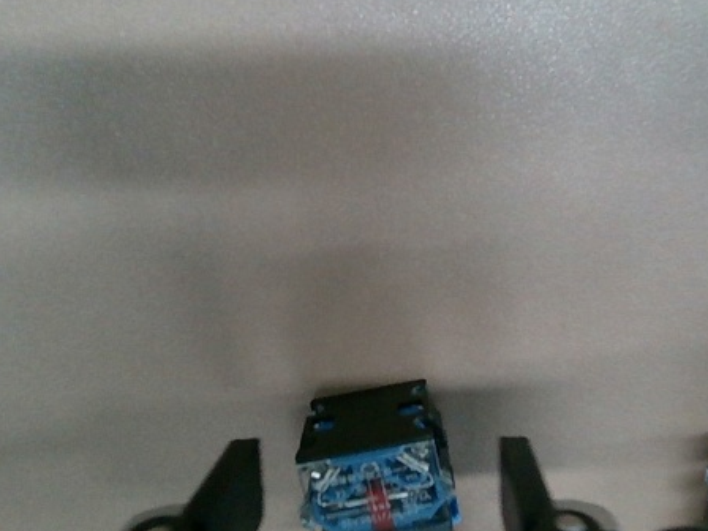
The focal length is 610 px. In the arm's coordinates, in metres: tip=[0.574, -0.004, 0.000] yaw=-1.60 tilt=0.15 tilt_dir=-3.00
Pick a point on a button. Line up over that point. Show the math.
Button: pixel (376, 492)
Spot straight below the gripper: (379, 463)
Gap right in the picture ≈ 0.001 m
Gap up in the picture ≈ 0.008 m, ignoring height (the point only appears below the landing spot because of the viewpoint)
Picture right, in the arm's axes = (cos(yaw), sin(yaw)) = (cos(-1.60), sin(-1.60)) = (-0.029, -1.000)
Picture up, in the arm's axes = (-sin(yaw), cos(yaw)) = (1.000, -0.029)
Move = gap right · picture right + gap up · picture up = 0.001 · (-0.029, -1.000) + 0.008 · (1.000, -0.029) = (0.008, -0.001) m
Target = tip + move = (0.574, -0.004) + (0.008, -0.001) = (0.582, -0.005) m
Length of the move = √(0.008² + (-0.001)²) = 0.008 m
Lined up already (within 0.02 m)? 0.008 < 0.02, so yes
